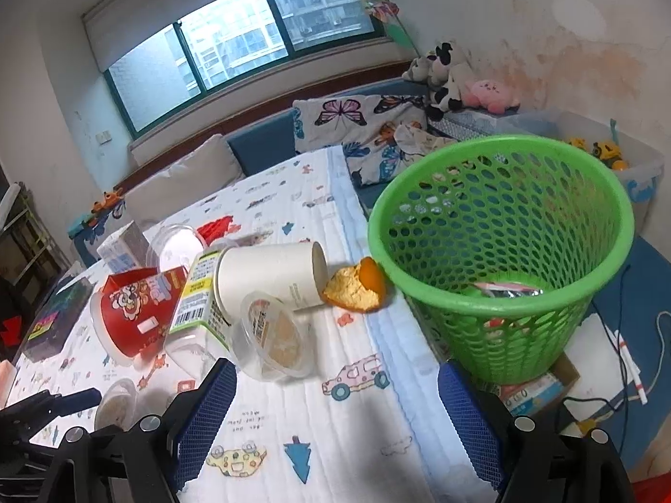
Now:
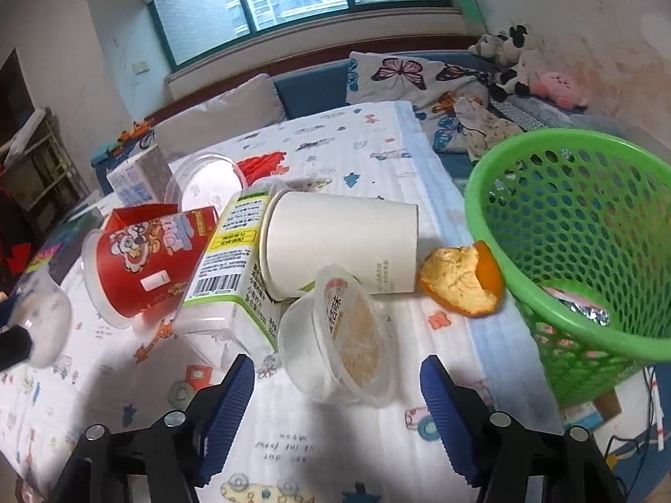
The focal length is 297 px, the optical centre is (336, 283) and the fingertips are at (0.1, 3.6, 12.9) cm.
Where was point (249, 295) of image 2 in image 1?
[210, 321]
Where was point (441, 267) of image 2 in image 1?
[344, 282]
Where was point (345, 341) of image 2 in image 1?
[273, 340]
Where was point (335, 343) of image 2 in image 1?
[264, 342]
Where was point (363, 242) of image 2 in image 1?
[280, 274]
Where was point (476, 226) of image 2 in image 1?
[373, 246]
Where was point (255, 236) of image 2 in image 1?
[211, 282]
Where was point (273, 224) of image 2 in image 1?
[221, 272]
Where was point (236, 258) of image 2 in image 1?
[200, 298]
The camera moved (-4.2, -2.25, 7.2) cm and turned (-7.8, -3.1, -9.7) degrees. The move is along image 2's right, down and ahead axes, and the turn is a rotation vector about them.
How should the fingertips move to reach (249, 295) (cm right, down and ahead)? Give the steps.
Same point in image 1: (210, 321)
Lens distortion: small
Without the rotation = (210, 321) rotated by (7.8, 3.1, 9.7) degrees = (228, 260)
Parallax in y = 260 − 295 = -35 px
Pixels from centre = 260 − 283 = -23 px
Depth = (focal length × move down − pixels from centre × move ahead) / parallax = (297 × (-2.25) − (-23) × 7.2) / (-35) = (-668.25 − (-165.6)) / (-35) = -502.65 / (-35) = 14.4 cm
Right of the camera = (x − centre x) × depth / focal length = (249 − 336) × 14.4 / 297 = -4.2 cm
Down from the camera = (y − centre y) × depth / focal length = (295 − 283) × 14.4 / 297 = 0.6 cm
From the fingertips = (right, down, depth) − fingertips = (-4.2, 0.6, 14.4) − (0.1, 3.6, 12.9) = (-4.3, -3.0, 1.5) cm
Between the fingers? no
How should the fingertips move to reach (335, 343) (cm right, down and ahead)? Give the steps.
Same point in image 1: (264, 342)
Lens distortion: small
Without the rotation = (264, 342) rotated by (7.8, 3.1, 9.7) degrees = (276, 289)
Parallax in x = 276 − 335 = -59 px
Pixels from centre = 276 − 336 = -60 px
Depth = (focal length × move right − pixels from centre × move ahead) / parallax = (297 × (-4.2) − (-60) × 7.2) / (-59) = (-1247.4 − (-432)) / (-59) = -815.4 / (-59) = 13.8 cm
Right of the camera = (x − centre x) × depth / focal length = (335 − 336) × 13.8 / 297 = 0.0 cm
Down from the camera = (y − centre y) × depth / focal length = (343 − 283) × 13.8 / 297 = 2.8 cm
From the fingertips = (right, down, depth) − fingertips = (0.0, 2.8, 13.8) − (0.1, 3.6, 12.9) = (-0.1, -0.8, 0.9) cm
Between the fingers? maybe
